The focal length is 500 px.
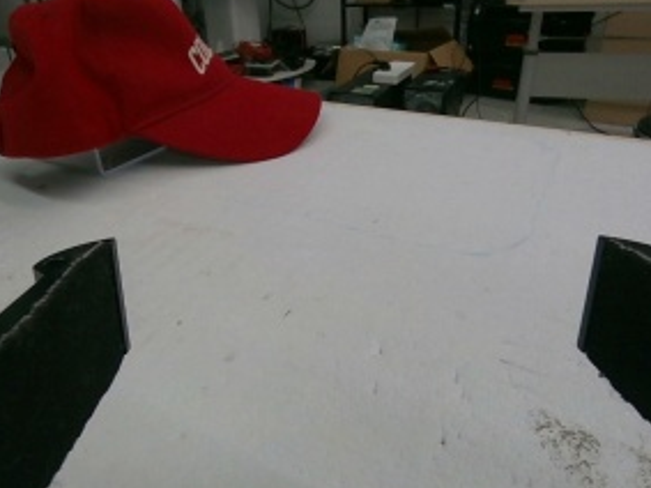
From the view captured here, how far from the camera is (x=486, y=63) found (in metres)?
2.725

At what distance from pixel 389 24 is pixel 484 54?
0.531m

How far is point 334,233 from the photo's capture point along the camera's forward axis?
263mm

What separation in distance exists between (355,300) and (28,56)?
0.255 m

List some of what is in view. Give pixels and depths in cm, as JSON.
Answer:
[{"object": "red cap", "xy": [157, 72], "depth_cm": 33.0}]

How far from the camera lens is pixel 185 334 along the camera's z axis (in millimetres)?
197

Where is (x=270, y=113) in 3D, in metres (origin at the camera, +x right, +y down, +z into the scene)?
(-0.042, -0.099, 0.377)

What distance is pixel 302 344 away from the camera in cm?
19.2

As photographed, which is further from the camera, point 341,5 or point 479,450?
point 341,5

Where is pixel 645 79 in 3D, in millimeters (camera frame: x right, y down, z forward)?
(1027, -531, 1650)

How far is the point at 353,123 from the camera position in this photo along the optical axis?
42.0 centimetres

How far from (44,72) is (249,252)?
17.5 cm

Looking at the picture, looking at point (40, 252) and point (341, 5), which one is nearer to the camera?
point (40, 252)

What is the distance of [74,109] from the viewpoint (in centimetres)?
29.7

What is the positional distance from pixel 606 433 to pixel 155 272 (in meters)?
0.190

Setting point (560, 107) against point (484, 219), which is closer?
point (484, 219)

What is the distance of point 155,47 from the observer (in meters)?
0.333

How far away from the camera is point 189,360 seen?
7.29 inches
